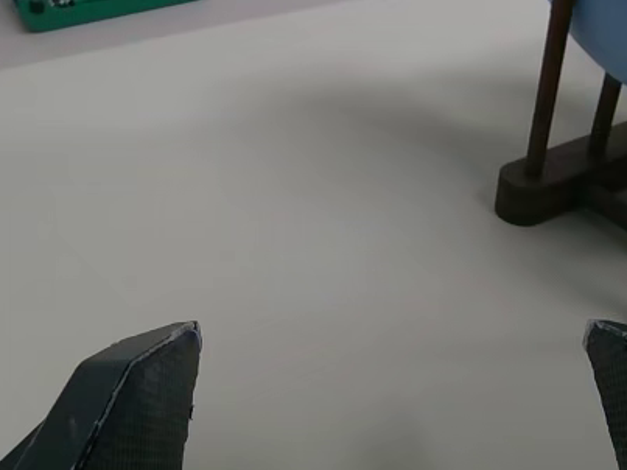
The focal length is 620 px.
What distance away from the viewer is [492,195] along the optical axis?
0.280 meters

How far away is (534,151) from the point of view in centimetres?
25.4

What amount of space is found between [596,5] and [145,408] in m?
0.210

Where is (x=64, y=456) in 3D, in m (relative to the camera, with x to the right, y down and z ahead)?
(-0.025, 0.022, 0.061)

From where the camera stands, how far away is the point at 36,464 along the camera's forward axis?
61 mm

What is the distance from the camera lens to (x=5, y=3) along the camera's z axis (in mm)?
577

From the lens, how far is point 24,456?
62 millimetres

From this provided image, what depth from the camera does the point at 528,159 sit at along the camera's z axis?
0.258 m

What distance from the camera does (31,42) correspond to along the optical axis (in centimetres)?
50.2

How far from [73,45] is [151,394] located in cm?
46.8

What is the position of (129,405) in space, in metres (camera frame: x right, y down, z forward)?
(-0.022, 0.020, 0.072)

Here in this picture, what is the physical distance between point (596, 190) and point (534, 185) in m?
0.028

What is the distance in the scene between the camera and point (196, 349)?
0.333 ft

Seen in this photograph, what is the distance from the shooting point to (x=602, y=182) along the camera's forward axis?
10.63 inches

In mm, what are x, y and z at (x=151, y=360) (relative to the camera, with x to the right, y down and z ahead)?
(-21, 16, 81)

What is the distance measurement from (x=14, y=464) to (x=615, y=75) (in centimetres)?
23.8
